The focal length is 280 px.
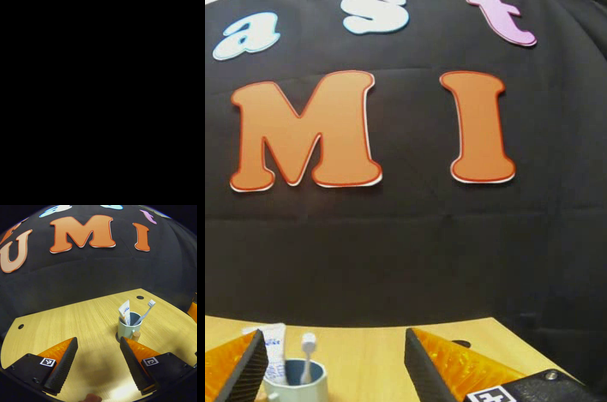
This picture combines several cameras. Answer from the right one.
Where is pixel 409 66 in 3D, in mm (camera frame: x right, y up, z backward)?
(29, 365, -593)

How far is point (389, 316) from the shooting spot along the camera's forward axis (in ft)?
1.92

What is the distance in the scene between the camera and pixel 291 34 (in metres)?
0.59

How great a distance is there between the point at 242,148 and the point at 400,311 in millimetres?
584

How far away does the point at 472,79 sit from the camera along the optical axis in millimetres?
599

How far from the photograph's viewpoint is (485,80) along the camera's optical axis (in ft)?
1.97

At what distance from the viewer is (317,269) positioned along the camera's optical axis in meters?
0.58

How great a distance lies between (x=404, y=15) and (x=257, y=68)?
1.446 ft

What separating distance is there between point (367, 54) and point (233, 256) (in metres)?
0.67

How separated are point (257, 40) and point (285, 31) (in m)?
0.09

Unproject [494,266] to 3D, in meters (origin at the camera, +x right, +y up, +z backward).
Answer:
(0.214, -0.165, -0.600)

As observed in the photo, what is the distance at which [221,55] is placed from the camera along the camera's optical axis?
22.72 inches

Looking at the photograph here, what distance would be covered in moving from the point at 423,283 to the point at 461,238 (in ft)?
0.45

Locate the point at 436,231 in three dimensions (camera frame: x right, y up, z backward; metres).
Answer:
(0.069, -0.072, -0.592)

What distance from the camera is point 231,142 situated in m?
0.57

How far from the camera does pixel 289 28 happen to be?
0.59 m

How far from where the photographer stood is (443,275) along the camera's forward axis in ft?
1.95

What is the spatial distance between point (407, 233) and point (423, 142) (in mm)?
225
